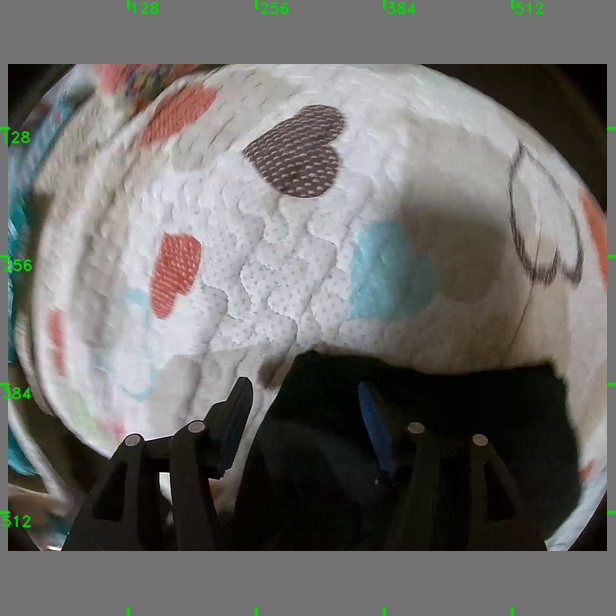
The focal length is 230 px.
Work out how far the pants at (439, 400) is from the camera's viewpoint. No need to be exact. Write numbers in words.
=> One hundred ten millimetres
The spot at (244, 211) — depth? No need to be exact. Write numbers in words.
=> One hundred thirty millimetres
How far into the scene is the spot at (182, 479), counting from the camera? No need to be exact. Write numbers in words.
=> Forty-seven millimetres
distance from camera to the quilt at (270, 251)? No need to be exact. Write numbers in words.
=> One hundred twenty-eight millimetres
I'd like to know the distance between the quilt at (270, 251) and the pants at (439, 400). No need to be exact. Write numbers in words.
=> One hundred thirty-one millimetres
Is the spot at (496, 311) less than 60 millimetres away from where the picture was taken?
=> No
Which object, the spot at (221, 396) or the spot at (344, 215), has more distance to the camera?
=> The spot at (221, 396)
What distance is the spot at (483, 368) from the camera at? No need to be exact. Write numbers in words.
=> One hundred six millimetres
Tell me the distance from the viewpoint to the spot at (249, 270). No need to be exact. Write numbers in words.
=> One hundred thirty-one millimetres
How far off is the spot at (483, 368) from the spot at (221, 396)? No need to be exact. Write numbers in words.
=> One hundred sixty-seven millimetres
